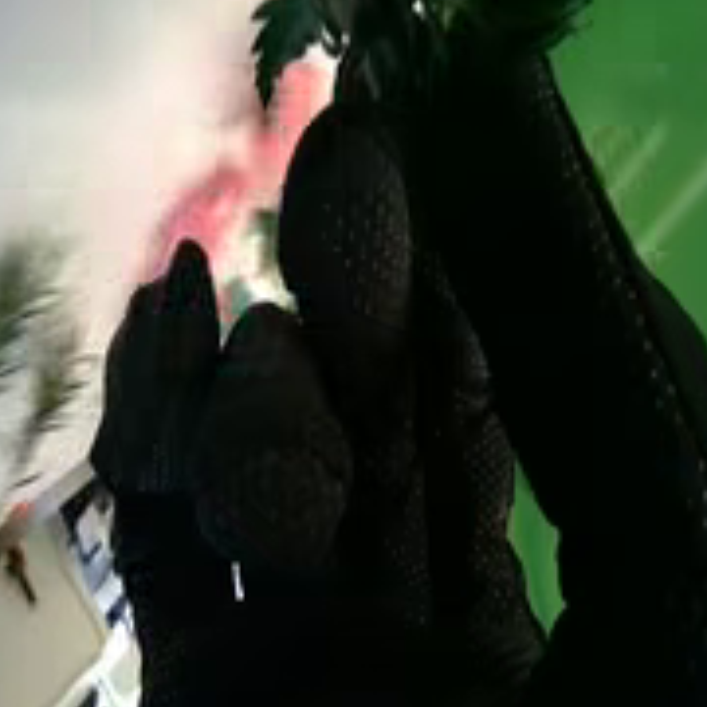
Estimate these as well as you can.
Of the spot at pixel (115,206) and the spot at pixel (21,492), the more distant from the viewpoint is the spot at pixel (21,492).
Seen from the camera, the spot at pixel (96,253) lies at a depth of 0.181 metres.
Relative to the camera, the spot at pixel (13,29) sits at a depth of 0.107 metres.
Looking through the camera, the spot at pixel (115,159) is about 0.161 metres away.
The spot at pixel (17,64) lies at roughly 0.112 metres from the camera.
The spot at pixel (166,221) is at a depth of 0.214 metres.
The distance from the spot at pixel (115,206) to the spot at pixel (17,64) is 0.065 metres.
